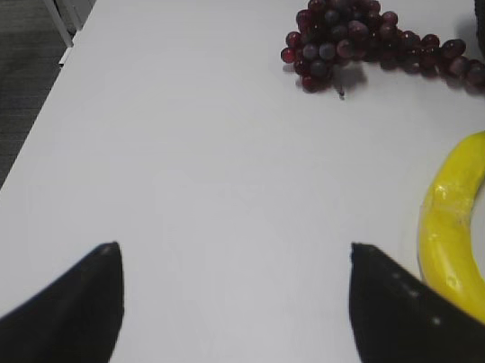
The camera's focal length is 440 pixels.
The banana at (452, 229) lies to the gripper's right.
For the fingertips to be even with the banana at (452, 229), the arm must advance 17.6 centimeters.
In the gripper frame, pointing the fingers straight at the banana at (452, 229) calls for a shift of 15.7 centimeters to the right and 8.9 centimeters down.
